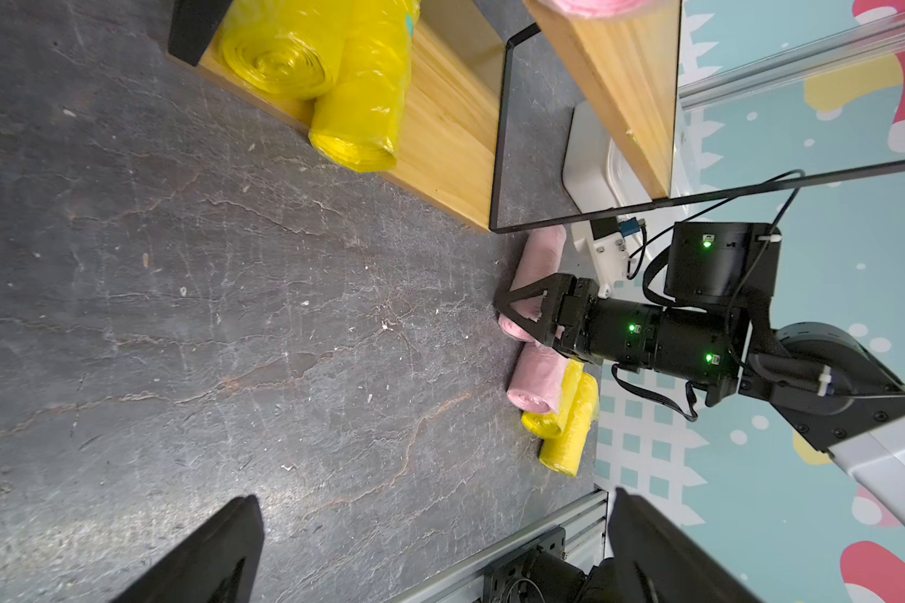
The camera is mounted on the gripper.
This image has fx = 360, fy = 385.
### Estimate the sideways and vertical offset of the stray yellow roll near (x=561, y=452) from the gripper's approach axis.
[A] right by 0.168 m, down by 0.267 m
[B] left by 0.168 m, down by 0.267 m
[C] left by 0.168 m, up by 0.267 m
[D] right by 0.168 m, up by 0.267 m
[A]

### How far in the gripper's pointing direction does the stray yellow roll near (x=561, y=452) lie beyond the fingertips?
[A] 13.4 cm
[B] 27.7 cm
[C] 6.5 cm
[B]

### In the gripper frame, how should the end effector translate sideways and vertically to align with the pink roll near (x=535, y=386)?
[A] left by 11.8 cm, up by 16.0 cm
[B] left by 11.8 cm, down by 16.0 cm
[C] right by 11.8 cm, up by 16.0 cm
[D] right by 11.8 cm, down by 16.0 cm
[D]

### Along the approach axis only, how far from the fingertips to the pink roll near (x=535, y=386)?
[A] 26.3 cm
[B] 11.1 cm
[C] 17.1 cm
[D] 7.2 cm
[A]

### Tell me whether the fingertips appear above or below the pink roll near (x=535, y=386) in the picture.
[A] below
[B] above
[A]

